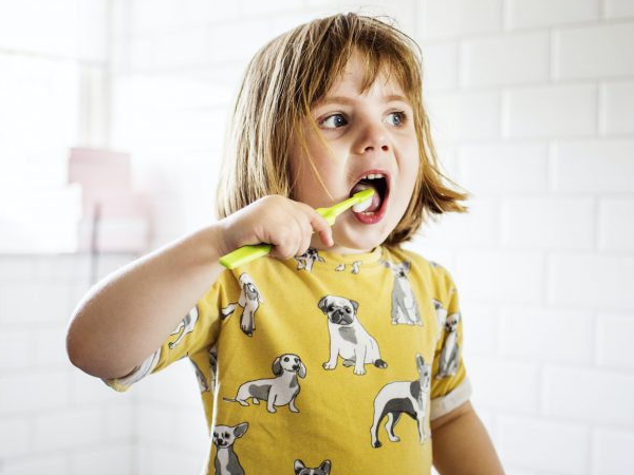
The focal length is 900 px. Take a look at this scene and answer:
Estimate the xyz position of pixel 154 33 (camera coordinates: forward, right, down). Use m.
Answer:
(2.25, -0.39, -0.50)

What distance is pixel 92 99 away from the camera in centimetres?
231

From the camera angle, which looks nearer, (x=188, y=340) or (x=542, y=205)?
(x=188, y=340)

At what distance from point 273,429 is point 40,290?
1.41m

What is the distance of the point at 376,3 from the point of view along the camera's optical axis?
180 cm

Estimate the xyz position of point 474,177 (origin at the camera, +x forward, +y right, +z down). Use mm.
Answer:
(1648, 292, -110)

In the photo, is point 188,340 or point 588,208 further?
point 588,208

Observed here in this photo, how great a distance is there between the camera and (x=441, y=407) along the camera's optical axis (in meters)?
0.99

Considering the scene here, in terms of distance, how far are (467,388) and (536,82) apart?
75cm

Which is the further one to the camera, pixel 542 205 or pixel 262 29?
pixel 262 29

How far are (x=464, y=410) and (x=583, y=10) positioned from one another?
2.73 feet

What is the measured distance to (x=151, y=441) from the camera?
224cm

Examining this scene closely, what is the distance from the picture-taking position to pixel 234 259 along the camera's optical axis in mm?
660

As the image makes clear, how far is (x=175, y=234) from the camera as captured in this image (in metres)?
2.16

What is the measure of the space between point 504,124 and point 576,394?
50cm

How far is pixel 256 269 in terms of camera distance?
88cm

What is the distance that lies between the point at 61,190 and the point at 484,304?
1073 millimetres

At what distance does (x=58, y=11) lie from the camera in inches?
87.4

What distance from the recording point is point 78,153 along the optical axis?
207 cm

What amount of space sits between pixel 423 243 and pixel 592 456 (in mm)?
499

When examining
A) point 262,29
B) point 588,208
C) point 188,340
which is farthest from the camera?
point 262,29

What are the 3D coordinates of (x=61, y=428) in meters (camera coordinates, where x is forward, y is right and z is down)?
(2.15, -0.59, 0.44)

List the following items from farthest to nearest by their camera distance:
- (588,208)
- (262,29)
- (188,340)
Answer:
(262,29) > (588,208) > (188,340)
